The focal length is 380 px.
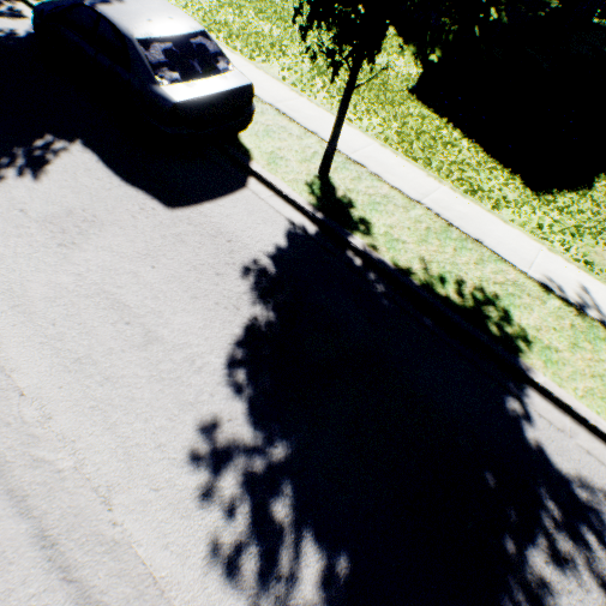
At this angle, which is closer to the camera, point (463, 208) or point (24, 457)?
point (24, 457)

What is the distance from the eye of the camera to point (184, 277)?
4861 mm

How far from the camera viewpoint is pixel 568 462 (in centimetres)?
462

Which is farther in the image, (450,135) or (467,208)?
(450,135)

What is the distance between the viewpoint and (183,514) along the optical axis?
3.36 meters

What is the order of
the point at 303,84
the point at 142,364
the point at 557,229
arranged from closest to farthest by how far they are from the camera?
the point at 142,364
the point at 557,229
the point at 303,84

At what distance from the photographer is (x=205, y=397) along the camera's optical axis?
4001 mm

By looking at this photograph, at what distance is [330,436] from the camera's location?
13.4 feet

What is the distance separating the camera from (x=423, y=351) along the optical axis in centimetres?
511

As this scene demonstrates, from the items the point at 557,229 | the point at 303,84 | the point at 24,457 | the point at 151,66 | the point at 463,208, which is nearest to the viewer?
the point at 24,457

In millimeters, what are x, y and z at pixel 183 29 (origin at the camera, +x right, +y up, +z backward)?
(-1936, 4416, -5836)

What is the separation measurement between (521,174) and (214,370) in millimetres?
8775

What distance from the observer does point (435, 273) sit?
5988 millimetres

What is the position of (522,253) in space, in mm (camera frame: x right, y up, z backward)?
(4002, 921, -6960)

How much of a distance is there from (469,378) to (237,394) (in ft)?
9.74

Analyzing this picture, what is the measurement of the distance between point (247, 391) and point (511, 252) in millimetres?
5477

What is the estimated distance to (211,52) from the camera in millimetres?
6009

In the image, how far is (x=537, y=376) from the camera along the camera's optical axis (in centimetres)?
517

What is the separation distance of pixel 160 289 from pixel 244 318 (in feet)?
3.53

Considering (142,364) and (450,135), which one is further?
(450,135)

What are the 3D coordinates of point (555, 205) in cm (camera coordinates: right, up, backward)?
(575, 225, -863)

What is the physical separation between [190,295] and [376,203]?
382 cm

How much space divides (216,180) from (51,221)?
2.49 metres
